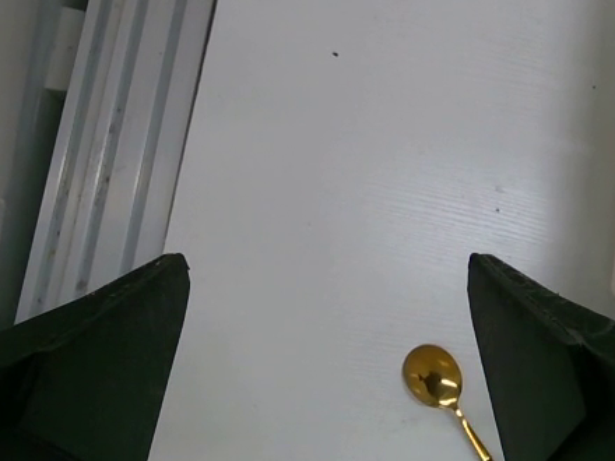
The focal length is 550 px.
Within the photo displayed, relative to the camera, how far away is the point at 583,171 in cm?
43.3

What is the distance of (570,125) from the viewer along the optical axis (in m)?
0.44

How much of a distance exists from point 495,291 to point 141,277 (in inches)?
3.09

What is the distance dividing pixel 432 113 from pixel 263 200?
152 millimetres

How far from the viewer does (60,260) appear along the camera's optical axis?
1.447 ft

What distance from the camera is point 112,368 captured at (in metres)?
0.11

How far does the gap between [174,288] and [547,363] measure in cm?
9.1

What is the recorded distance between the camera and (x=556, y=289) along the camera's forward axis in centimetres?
42.4

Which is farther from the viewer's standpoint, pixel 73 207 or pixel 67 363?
pixel 73 207

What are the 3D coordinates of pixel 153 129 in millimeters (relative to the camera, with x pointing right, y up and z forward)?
(-121, 80, 436)

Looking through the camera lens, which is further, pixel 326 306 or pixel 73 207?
pixel 73 207

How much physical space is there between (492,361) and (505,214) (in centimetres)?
32.8

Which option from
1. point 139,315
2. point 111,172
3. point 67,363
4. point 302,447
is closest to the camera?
point 67,363

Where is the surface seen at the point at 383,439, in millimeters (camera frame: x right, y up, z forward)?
(57, -155, 409)

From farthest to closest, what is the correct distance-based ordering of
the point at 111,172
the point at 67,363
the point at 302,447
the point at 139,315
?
the point at 111,172
the point at 302,447
the point at 139,315
the point at 67,363

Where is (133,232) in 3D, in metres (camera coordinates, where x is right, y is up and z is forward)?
(-0.133, -0.001, 0.429)

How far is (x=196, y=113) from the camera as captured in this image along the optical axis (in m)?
0.42

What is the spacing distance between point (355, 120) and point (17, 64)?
29.1 cm

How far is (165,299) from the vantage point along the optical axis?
0.14m

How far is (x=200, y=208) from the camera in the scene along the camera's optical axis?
1.372 ft

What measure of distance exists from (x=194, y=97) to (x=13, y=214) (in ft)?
0.59

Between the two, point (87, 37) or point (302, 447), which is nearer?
point (302, 447)

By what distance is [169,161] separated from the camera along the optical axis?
43.1 cm
